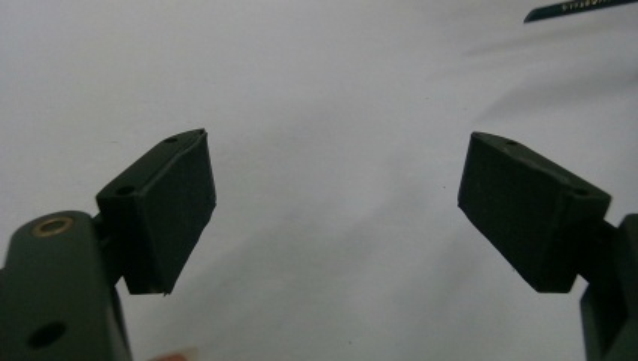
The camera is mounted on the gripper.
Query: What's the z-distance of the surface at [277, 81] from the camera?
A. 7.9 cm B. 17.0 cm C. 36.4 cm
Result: B.
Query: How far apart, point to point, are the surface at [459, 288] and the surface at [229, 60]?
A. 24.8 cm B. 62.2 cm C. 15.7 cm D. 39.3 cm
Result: C.
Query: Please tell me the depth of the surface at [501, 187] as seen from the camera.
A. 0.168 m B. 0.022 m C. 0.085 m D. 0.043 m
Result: C.
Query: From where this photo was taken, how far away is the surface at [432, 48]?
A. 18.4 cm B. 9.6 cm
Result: A.
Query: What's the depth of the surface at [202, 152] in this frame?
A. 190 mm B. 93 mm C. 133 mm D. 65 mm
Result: B.
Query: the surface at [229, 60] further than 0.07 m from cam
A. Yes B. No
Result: A.
